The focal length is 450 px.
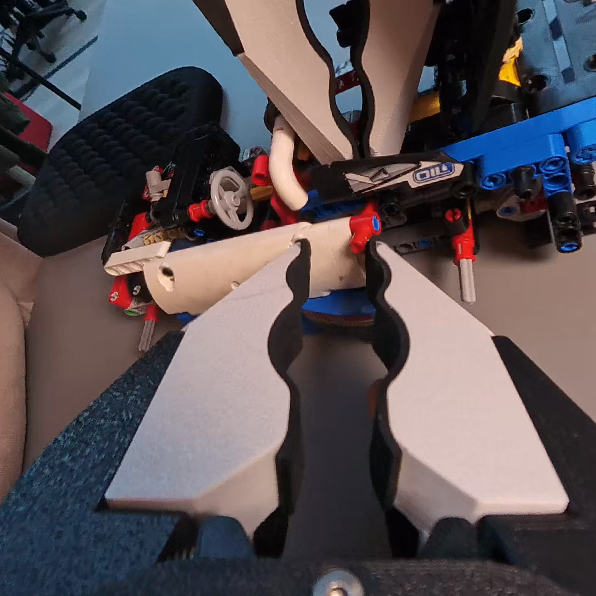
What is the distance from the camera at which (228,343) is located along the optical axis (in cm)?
9.3

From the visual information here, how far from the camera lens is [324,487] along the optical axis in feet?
0.524

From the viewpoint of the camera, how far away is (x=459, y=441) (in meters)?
0.070

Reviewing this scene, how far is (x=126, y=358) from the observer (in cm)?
25.3

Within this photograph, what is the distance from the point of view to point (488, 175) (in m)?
0.121

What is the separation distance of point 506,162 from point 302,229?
0.067 metres

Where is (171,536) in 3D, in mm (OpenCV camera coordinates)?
(-16, 31, 62)

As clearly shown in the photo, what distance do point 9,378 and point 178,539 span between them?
266mm

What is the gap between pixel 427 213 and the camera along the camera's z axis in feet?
0.497

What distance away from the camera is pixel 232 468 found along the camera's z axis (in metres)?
0.069

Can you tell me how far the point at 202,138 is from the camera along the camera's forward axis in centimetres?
19.7

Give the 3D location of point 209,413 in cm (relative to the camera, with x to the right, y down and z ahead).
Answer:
(-1.5, 2.0, 7.8)

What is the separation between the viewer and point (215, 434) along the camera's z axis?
0.245ft

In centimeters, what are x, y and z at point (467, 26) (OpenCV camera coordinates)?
(4.8, -7.6, 11.9)
